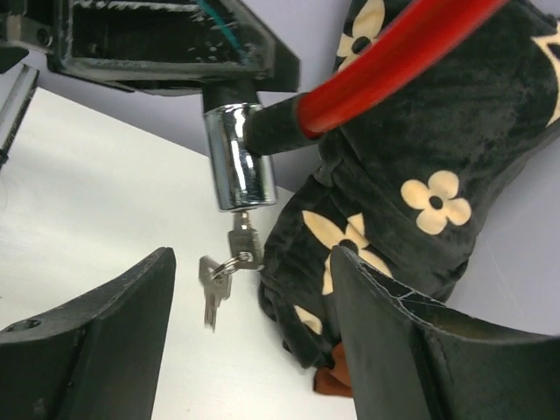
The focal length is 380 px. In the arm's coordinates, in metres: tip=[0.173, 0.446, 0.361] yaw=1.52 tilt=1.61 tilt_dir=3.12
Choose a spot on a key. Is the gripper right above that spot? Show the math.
Key: at (244, 244)
Spot straight below the gripper: (248, 257)
Gap right in the picture ≈ -0.003 m
Gap up in the picture ≈ 0.004 m
Picture right, in the arm's axes = (cos(yaw), sin(yaw)) = (cos(1.52), sin(1.52)) = (0.051, 0.999)
Picture up, in the arm's axes = (-sin(yaw), cos(yaw)) = (-0.999, 0.051)
Move = gap right × picture right + gap up × picture up = -0.003 × (0.051, 0.999) + 0.004 × (-0.999, 0.051) = (-0.004, -0.003) m
Target = tip + move = (0.173, 0.446) + (-0.004, -0.003) = (0.169, 0.443) m
Distance to move = √((-0.004)² + (-0.003)²) = 0.005 m
Lined up (within 0.02 m)? 0.005 < 0.02, so yes
